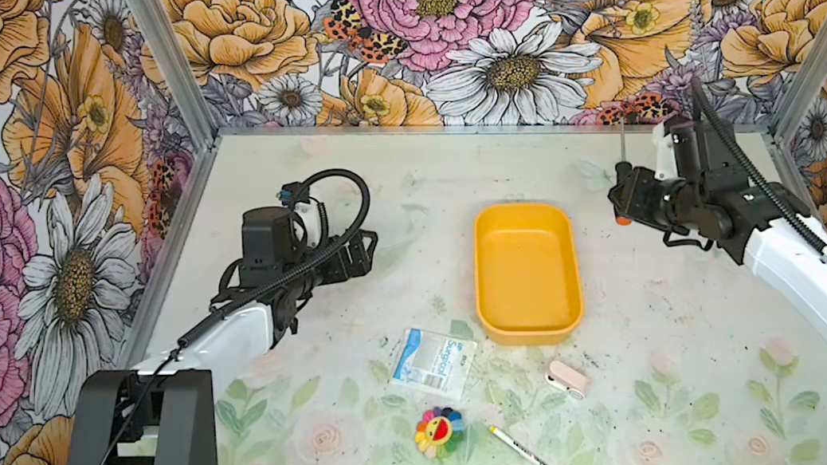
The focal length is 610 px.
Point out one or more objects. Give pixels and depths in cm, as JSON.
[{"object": "pink eraser", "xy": [570, 380], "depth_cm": 87.8}, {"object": "white blue packet", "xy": [433, 363], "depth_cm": 91.4}, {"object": "colourful flower toy", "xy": [439, 431], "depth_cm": 84.0}]
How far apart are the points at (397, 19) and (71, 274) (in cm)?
64.8
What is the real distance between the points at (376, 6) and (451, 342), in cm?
58.7
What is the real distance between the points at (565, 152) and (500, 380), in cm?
49.5
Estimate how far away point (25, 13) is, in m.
0.770
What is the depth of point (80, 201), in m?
0.884
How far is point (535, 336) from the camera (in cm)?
94.1
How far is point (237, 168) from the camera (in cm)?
117.9
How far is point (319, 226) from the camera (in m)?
0.775
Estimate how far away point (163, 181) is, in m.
1.124
